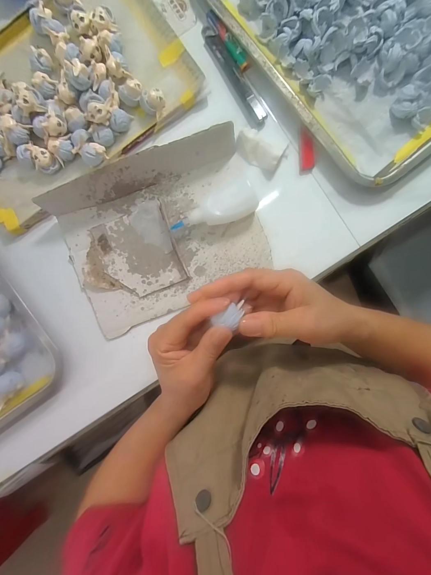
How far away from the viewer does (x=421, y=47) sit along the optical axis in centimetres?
30.0

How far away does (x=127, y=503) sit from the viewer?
0.27m

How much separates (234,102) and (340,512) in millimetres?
410

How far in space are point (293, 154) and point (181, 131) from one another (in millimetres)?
142

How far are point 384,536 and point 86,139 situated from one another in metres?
0.44

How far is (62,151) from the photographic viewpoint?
1.043 ft

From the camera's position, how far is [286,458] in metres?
0.22

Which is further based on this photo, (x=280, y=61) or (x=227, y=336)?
(x=280, y=61)

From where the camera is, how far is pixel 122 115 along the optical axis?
1.037ft

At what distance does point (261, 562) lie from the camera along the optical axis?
0.543 feet

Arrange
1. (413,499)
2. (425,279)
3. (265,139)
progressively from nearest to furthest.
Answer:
(413,499) → (265,139) → (425,279)

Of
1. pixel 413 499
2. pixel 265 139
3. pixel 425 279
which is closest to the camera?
pixel 413 499

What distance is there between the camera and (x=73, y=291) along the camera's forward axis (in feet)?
1.12

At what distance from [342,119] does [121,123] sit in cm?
26.4

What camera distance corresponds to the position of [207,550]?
0.570 feet

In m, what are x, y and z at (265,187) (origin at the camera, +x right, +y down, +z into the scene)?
(0.064, -0.127, 0.340)

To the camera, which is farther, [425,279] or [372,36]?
[425,279]

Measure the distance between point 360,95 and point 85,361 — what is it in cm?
46.7

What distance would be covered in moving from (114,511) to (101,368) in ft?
0.49

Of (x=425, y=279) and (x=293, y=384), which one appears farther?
(x=425, y=279)

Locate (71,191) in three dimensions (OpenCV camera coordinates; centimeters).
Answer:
(-16.0, -10.7, 29.9)

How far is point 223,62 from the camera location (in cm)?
32.8

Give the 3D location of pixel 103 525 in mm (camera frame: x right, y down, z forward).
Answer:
(-106, 226, 255)
